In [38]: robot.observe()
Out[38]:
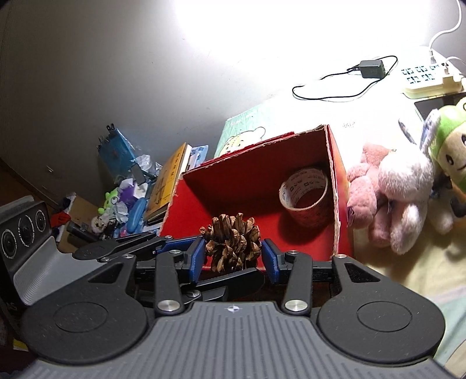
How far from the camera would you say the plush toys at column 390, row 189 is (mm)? About 193 mm.
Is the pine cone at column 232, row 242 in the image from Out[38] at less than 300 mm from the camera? yep
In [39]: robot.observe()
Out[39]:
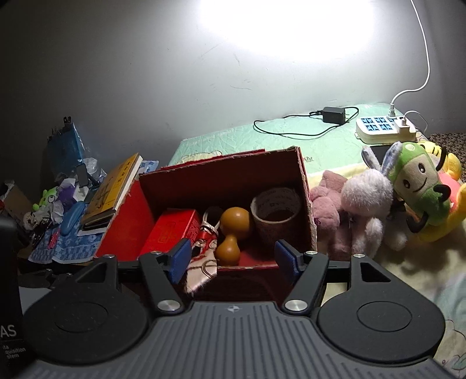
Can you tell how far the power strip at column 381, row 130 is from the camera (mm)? 438 mm from the camera.
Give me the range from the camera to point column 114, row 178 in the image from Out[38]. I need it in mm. 960 mm, roughly.
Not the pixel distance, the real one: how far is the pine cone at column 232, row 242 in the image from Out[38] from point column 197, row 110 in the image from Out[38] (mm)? roughly 694 mm
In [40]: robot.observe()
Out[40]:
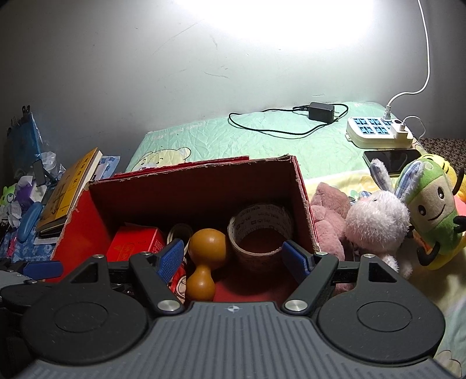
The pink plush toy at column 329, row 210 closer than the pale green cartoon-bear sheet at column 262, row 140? yep
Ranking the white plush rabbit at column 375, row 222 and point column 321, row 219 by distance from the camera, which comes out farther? It's point column 321, row 219.
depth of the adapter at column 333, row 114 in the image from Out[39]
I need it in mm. Somewhere near 555 mm.
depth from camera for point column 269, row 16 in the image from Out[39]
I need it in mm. I'd estimate 463 mm.
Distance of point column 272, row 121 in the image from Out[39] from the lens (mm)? That's 673 mm.
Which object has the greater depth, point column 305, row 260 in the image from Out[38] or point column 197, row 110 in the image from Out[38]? I'd go with point column 197, row 110 in the image from Out[38].
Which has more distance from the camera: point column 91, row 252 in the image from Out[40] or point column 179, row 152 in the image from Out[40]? Point column 179, row 152 in the image from Out[40] is more distant.
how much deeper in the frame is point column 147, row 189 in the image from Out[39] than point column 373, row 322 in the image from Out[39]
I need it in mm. Point column 147, row 189 in the image from Out[39] is farther by 353 mm.
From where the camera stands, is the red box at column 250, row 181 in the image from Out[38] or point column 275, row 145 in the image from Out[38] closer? The closer one is point column 275, row 145 in the image from Out[38].
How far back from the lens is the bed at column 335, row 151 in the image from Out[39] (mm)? The camera is 479 mm from the bed at column 335, row 151 in the image from Out[39].
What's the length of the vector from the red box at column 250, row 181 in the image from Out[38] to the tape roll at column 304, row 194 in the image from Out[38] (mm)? Somewhere around 102 mm.
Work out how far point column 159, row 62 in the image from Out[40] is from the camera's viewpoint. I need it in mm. Roughly 485 mm.
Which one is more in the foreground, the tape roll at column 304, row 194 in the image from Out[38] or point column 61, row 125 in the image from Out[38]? Pretty sure it's the tape roll at column 304, row 194 in the image from Out[38].
